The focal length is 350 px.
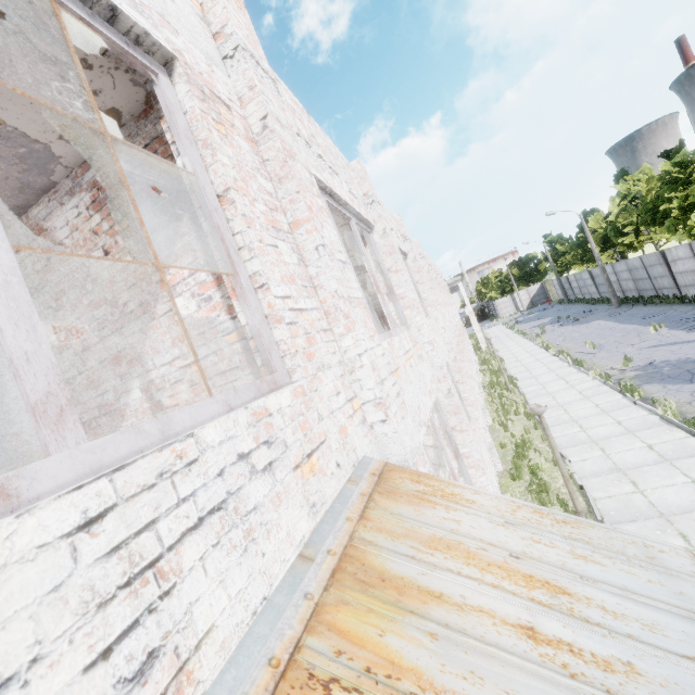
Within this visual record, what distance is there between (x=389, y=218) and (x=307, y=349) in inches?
341

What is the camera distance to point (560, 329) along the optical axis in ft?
103

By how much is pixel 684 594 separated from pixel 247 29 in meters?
4.97

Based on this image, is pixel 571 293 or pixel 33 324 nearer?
pixel 33 324

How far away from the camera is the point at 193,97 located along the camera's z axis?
2.22 m

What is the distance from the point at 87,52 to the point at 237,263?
5.66 ft

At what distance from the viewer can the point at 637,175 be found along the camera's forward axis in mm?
31328

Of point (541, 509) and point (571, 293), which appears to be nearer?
point (541, 509)

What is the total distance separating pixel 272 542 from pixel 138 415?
246cm

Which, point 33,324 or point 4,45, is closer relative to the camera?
point 33,324

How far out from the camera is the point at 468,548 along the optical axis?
1.73 metres

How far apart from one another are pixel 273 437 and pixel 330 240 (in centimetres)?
198

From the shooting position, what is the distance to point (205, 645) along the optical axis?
1043 mm

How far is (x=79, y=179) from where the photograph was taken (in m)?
3.13

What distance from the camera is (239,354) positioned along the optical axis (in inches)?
111

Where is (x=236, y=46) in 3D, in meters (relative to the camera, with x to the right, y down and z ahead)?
(-0.90, -2.45, 2.82)

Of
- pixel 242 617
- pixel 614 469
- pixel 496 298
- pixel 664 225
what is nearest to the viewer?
pixel 242 617

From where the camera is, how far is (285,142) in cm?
292

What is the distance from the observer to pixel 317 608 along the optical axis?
4.26 ft

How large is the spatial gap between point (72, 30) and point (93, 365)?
102 inches

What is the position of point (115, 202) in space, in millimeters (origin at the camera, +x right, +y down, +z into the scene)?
(-2024, -1265, 3033)

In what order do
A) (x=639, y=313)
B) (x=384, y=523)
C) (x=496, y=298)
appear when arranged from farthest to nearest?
(x=496, y=298)
(x=639, y=313)
(x=384, y=523)

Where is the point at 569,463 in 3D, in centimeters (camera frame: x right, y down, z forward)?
(647, 337, 1012)
